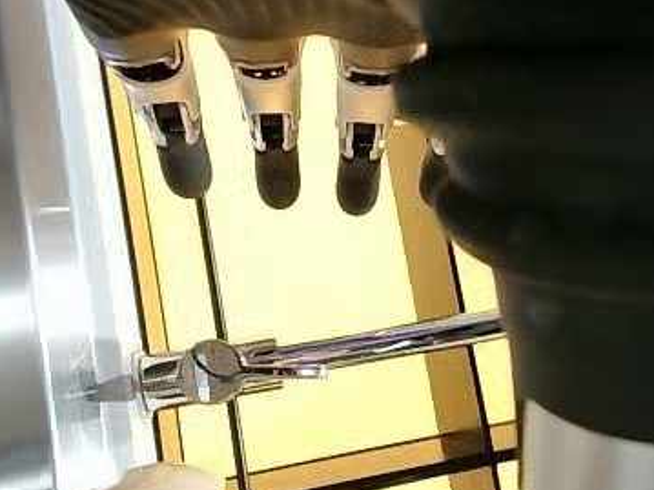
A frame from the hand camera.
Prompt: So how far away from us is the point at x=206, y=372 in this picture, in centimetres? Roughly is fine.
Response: 40

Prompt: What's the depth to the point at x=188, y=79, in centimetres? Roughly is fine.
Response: 15

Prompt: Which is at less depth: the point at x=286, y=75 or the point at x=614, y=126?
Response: point at x=614, y=126

